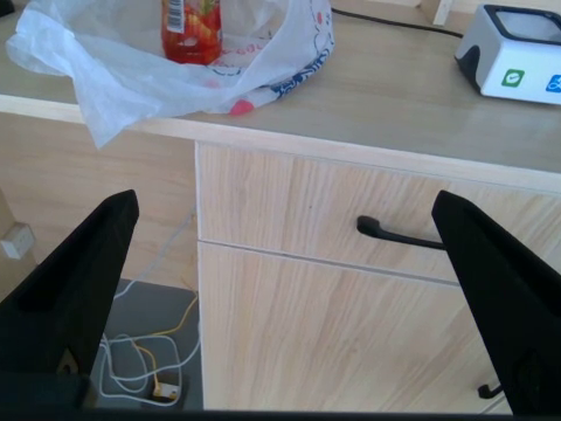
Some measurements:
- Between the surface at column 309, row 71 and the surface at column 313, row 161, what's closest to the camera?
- The surface at column 313, row 161.
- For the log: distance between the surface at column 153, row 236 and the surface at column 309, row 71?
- 88.4 cm.
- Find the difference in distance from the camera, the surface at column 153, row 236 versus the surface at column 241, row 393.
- 47.0 cm.
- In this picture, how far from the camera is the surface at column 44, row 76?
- 37.7 cm.
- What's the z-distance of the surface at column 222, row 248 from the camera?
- 44.2 cm.
